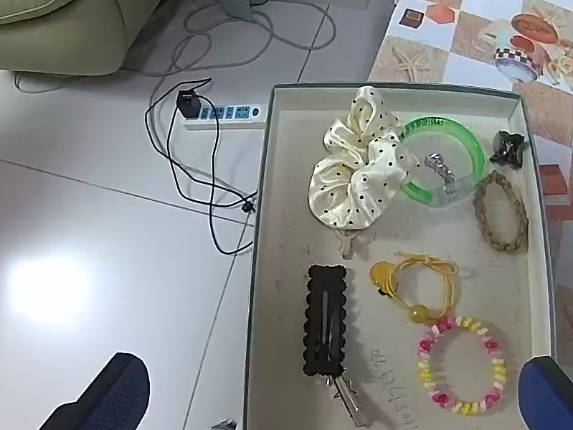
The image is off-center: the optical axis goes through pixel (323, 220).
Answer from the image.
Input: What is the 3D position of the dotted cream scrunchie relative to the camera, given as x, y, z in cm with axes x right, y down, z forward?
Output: [2.6, -4.6, 30.9]
